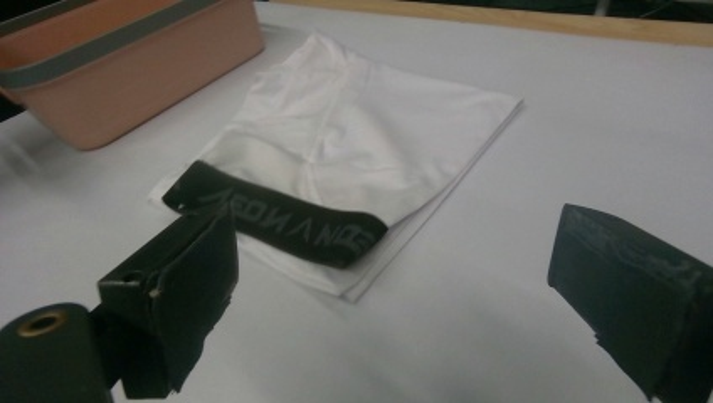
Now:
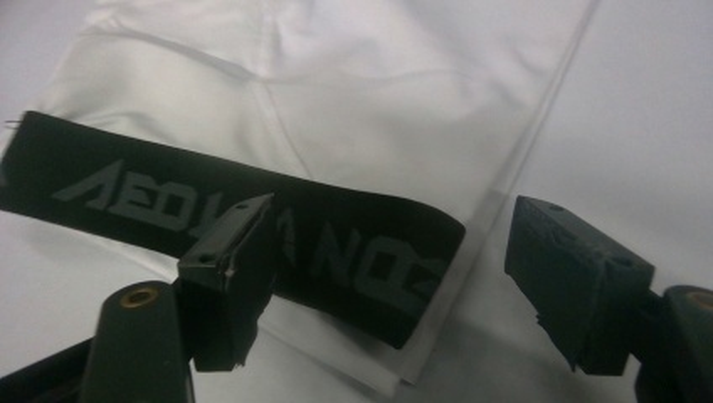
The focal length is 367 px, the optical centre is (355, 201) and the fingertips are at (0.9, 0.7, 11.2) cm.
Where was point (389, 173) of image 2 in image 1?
[360, 206]
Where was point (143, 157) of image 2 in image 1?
[243, 187]
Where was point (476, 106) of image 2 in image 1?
[410, 185]
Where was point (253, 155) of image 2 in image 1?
[298, 193]
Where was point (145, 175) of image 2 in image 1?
[243, 195]
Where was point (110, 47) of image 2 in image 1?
[239, 139]
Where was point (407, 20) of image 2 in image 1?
[388, 146]
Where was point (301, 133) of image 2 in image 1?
[324, 187]
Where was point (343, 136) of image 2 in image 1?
[344, 191]
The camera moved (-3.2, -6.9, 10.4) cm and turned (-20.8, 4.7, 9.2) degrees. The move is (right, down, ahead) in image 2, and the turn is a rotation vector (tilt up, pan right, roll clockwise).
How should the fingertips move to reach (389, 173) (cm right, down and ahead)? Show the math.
In image 1: (360, 206)
Lens distortion: small
With the camera's turn undone = (360, 206) rotated by (20.8, -4.7, -9.2) degrees = (318, 69)
Disparity in y = 69 - 173 = -104 px
Pixels from centre = 69 - 201 = -132 px
Depth = (focal length * move down - pixels from centre * move ahead) / disparity = (367 * (-6.9) - (-132) * 10.4) / (-104) = (-2532.3 - (-1372.8)) / (-104) = -1159.5 / (-104) = 11.1 cm
Right of the camera = (x - centre x) * depth / focal length = (389 - 355) * 11.1 / 367 = 1.0 cm
Down from the camera = (y - centre y) * depth / focal length = (173 - 201) * 11.1 / 367 = -0.8 cm
Offset = (right, down, depth) - fingertips = (1.0, -0.8, 11.1) - (0.9, 0.7, 11.2) = (0.1, -1.5, -0.1) cm
Between the fingers? maybe
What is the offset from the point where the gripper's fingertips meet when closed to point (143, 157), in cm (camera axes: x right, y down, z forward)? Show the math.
In image 1: (243, 187)
Lens distortion: small
With the camera's turn undone = (243, 187) rotated by (20.8, -4.7, -9.2) degrees = (187, 67)
Disparity in y = 67 - 157 = -90 px
Pixels from centre = 67 - 201 = -134 px
Depth = (focal length * move down - pixels from centre * move ahead) / disparity = (367 * (-6.9) - (-134) * 10.4) / (-90) = (-2532.3 - (-1393.6)) / (-90) = -1138.7 / (-90) = 12.7 cm
Right of the camera = (x - centre x) * depth / focal length = (143 - 355) * 12.7 / 367 = -7.3 cm
Down from the camera = (y - centre y) * depth / focal length = (157 - 201) * 12.7 / 367 = -1.5 cm
Offset = (right, down, depth) - fingertips = (-7.3, -1.5, 12.7) - (0.9, 0.7, 11.2) = (-8.2, -2.2, 1.5) cm
Between the fingers? no
